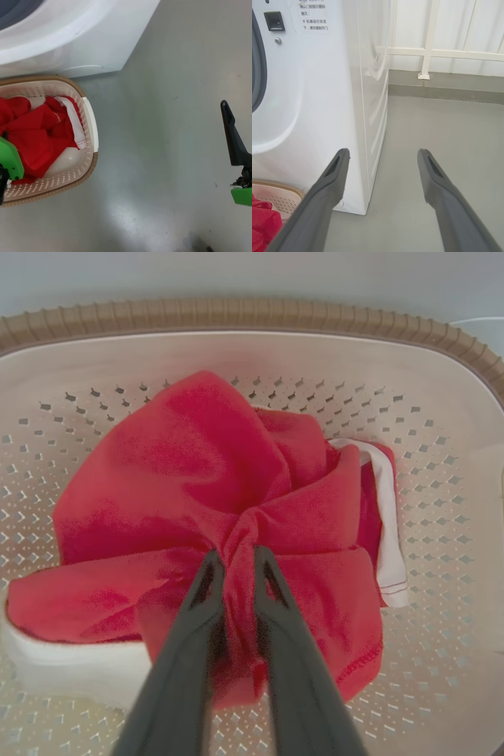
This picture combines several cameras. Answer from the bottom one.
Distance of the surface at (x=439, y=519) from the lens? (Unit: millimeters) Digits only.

182

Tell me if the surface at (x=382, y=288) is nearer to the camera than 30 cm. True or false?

True

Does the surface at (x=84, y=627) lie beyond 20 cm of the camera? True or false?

False

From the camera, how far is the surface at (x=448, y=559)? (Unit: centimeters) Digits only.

17.9

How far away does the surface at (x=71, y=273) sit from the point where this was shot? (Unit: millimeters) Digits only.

152

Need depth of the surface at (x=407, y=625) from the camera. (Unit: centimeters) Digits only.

18.9

